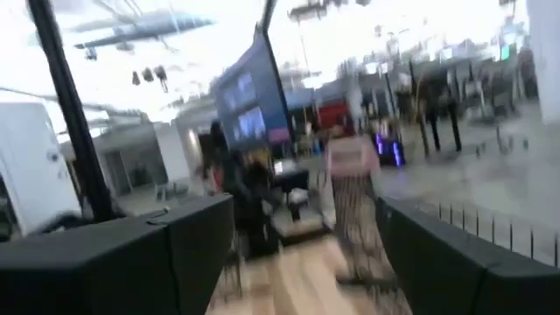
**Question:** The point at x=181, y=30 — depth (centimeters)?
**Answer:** Approx. 454.6 centimeters.

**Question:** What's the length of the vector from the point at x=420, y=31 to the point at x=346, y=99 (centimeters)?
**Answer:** Approx. 152.6 centimeters.

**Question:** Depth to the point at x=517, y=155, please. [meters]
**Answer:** Approx. 3.941 meters.

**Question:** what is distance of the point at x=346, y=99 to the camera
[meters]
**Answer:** Approx. 4.818 meters.

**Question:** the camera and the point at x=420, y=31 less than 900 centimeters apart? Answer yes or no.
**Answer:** Yes.

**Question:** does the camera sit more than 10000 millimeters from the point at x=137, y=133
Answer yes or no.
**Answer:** No.

